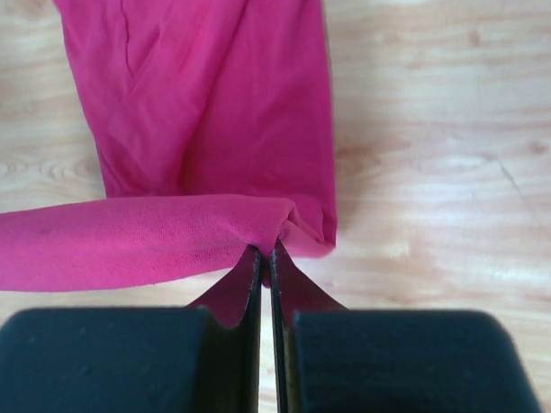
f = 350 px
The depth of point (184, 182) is 314 mm.
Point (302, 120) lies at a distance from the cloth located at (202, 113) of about 86 mm.
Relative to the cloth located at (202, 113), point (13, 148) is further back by 87 mm.
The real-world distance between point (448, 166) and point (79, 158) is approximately 342 mm.
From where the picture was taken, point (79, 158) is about 352 mm away.
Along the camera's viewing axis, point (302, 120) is 270 mm out.
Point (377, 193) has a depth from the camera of 271 mm.
